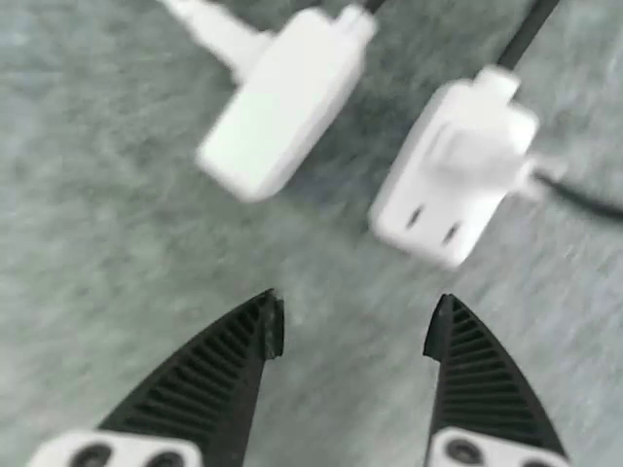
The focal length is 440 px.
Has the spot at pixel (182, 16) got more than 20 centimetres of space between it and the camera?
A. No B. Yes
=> A. No
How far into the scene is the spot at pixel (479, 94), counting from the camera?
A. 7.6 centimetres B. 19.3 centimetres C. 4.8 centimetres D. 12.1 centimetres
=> D. 12.1 centimetres
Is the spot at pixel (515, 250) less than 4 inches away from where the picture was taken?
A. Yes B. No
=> B. No
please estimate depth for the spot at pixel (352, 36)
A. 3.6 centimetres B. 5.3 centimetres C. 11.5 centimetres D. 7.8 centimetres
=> C. 11.5 centimetres
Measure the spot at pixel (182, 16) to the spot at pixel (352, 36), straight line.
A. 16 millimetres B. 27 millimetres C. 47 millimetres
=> C. 47 millimetres
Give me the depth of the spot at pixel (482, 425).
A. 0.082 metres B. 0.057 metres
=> A. 0.082 metres
